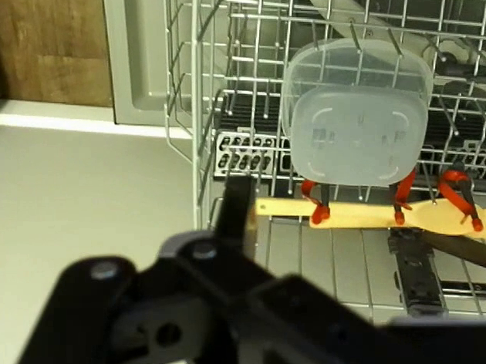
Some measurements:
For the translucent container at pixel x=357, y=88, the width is 0.165 m.
